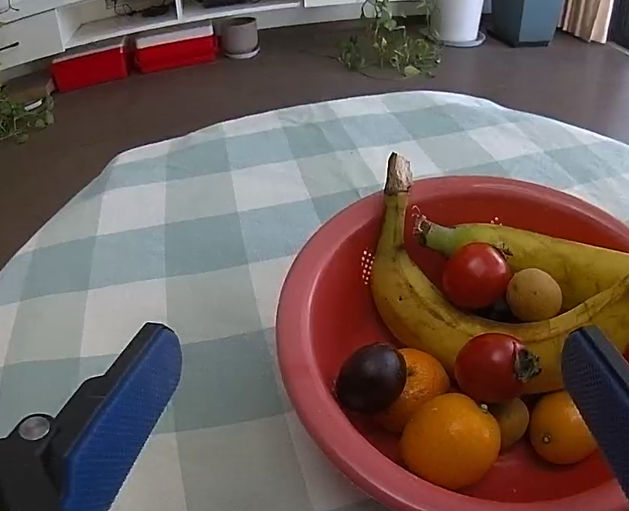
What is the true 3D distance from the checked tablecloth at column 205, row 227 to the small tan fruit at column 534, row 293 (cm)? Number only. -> 22.8
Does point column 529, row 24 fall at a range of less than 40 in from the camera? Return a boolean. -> False
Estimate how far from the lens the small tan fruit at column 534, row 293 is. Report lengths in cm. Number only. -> 19.6
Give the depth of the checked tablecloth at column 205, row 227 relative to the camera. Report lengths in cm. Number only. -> 33.2
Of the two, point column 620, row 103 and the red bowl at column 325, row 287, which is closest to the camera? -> red bowl at column 325, row 287
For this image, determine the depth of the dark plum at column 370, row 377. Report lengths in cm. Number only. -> 18.0
